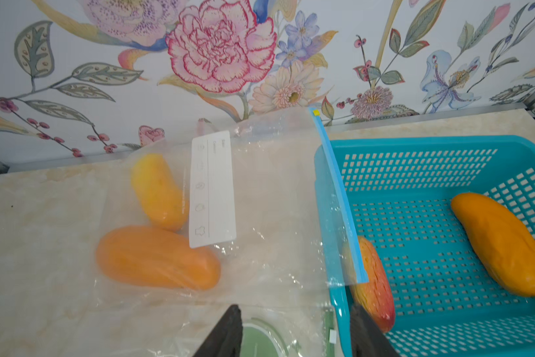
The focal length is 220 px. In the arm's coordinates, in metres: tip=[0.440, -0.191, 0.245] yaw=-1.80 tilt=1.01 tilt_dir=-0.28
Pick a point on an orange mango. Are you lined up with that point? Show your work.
Orange mango: pixel (142, 256)
Spot straight below the gripper: (283, 328)
Error right in the image ≈ -0.167 m
Error up in the image ≈ 0.068 m
Image right, in the arm's axes = (cos(yaw), sin(yaw)) = (cos(-1.80), sin(-1.80)) = (-0.227, -0.974)
Image up, in the arm's axes = (-sin(yaw), cos(yaw)) = (0.974, -0.227)
Move = error right × image right + error up × image up = -0.167 × (-0.227, -0.974) + 0.068 × (0.974, -0.227) = (0.104, 0.147) m
New position = tip + move = (0.440, -0.191) + (0.104, 0.147) = (0.544, -0.044) m
Distance to move = √(0.104² + 0.147²) = 0.180 m
Lined up (within 0.02 m)? 0.180 ≥ 0.02, so no
